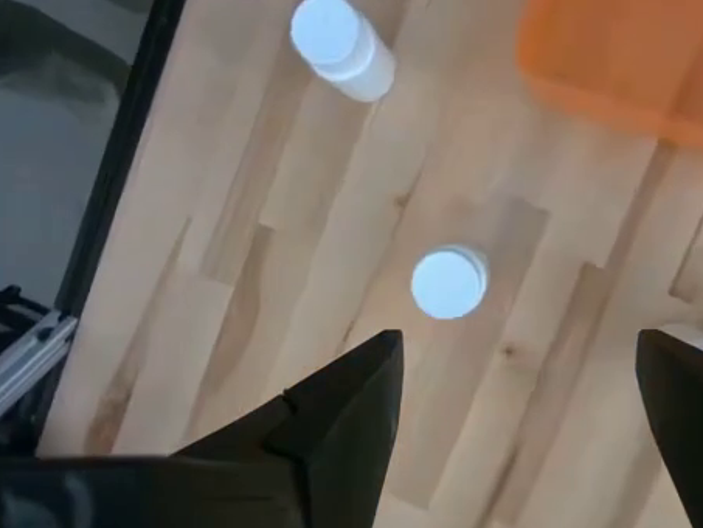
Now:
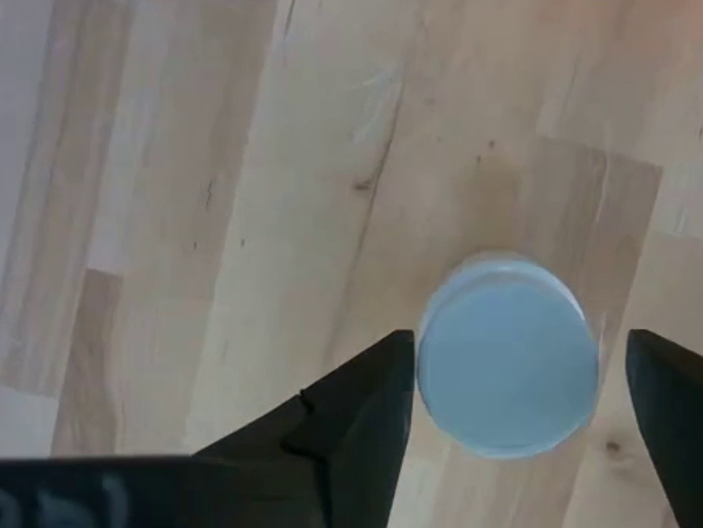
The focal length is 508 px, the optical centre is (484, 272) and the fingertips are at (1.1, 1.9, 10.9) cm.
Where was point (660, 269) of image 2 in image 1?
[544, 264]
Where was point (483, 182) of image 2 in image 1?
[458, 208]
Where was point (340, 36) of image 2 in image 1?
[398, 129]
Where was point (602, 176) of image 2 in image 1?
[519, 213]
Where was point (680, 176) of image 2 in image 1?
[560, 217]
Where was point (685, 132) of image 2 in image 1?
[564, 195]
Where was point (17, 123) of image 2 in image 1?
[236, 148]
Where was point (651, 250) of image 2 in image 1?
[540, 254]
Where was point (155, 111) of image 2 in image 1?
[303, 152]
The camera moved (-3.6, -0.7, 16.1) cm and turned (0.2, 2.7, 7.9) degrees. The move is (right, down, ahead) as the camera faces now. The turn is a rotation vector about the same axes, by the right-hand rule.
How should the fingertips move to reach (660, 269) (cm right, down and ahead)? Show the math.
In image 1: (544, 264)
Lens distortion: small
With the camera's turn undone = (544, 264) rotated by (-0.2, -2.7, -7.9) degrees = (518, 259)
Parallax in x = 518 − 660 = -142 px
Pixels from centre = 518 − 484 = 34 px
Depth = (focal length × move right − pixels from centre × move ahead) / parallax = (508 × (-3.6) − 34 × 16.1) / (-142) = (-1828.8 − 547.4) / (-142) = -2376.2 / (-142) = 16.7 cm
Right of the camera = (x − centre x) × depth / focal length = (660 − 484) × 16.7 / 508 = 5.8 cm
Down from the camera = (y − centre y) × depth / focal length = (269 − 272) × 16.7 / 508 = -0.1 cm
From the fingertips = (right, down, depth) − fingertips = (5.8, -0.1, 16.7) − (1.1, 1.9, 10.9) = (4.7, -2.0, 5.8) cm
Between the fingers? no
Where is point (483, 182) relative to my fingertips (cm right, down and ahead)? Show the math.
In image 1: (458, 208)
Lens distortion: small
With the camera's turn undone = (458, 208) rotated by (-0.2, -2.7, -7.9) degrees = (426, 215)
Parallax in x = 426 − 483 = -57 px
Pixels from centre = 426 − 484 = -58 px
Depth = (focal length × move right − pixels from centre × move ahead) / parallax = (508 × (-3.6) − (-58) × 16.1) / (-57) = (-1828.8 − (-933.8)) / (-57) = -895 / (-57) = 15.7 cm
Right of the camera = (x − centre x) × depth / focal length = (483 − 484) × 15.7 / 508 = 0.0 cm
Down from the camera = (y − centre y) × depth / focal length = (182 − 272) × 15.7 / 508 = -2.8 cm
From the fingertips = (right, down, depth) − fingertips = (0.0, -2.8, 15.7) − (1.1, 1.9, 10.9) = (-1.1, -4.7, 4.8) cm
Between the fingers? no
